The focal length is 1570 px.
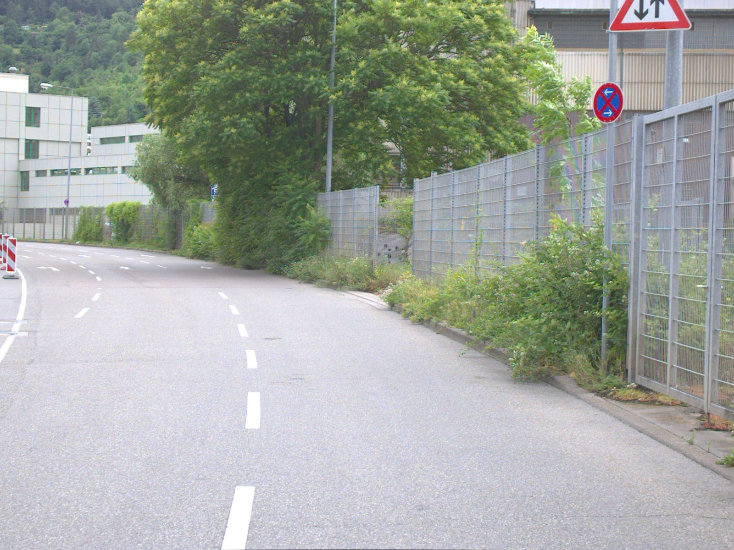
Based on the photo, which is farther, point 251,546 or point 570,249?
point 570,249

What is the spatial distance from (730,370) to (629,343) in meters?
2.85

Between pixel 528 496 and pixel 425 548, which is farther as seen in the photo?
pixel 528 496

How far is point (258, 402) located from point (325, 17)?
4212 cm

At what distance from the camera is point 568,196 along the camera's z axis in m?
19.2

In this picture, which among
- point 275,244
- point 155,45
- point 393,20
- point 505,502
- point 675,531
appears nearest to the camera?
point 675,531

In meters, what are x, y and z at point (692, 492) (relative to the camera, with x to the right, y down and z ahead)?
(2.04, 1.35, 9.87)

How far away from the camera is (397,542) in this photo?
26.4 ft

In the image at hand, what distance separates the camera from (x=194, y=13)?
166 feet

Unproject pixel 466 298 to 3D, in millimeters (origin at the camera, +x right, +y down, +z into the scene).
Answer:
(1645, 387, 25905)

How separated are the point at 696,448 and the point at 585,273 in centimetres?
514

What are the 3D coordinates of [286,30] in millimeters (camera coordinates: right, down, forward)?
(-2583, -7743, 50011)

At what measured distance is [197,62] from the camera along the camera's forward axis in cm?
5072

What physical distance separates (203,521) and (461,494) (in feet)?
5.87

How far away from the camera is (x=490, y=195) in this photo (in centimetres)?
2526

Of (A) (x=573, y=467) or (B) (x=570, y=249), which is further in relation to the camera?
(B) (x=570, y=249)

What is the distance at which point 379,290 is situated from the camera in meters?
38.2

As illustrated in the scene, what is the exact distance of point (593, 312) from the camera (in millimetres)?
17296

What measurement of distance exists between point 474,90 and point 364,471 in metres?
39.4

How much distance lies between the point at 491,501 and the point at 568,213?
33.8ft

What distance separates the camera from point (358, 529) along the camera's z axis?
8415 millimetres

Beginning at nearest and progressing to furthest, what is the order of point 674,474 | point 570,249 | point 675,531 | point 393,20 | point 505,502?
point 675,531
point 505,502
point 674,474
point 570,249
point 393,20

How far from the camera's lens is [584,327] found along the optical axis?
1656 cm
